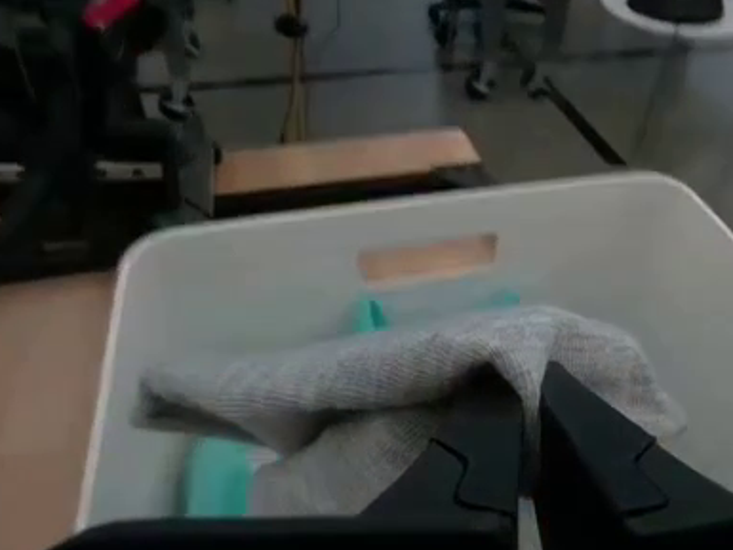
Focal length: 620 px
Check whether the point at [18, 330] lies at a greater depth than the grey garment at [402, 389]. Write 1 for yes and 0 for no.
1
From the camera's viewpoint, is the point at [574, 73] closer in than the point at [6, 58]? Write 1 for yes and 0 for no.
0
which is deeper the point at [341, 73] or the point at [29, 227]
The point at [341, 73]
Are the camera and the point at [537, 284] separated by more than 500 millimetres? Write 1 for yes and 0 for no.
0
From this vantage point, how far off is the point at [554, 14]? A rough figure will do.
2165 millimetres
distance from the grey garment at [402, 389] to the point at [537, 284]? A rough figure will do.
274 millimetres
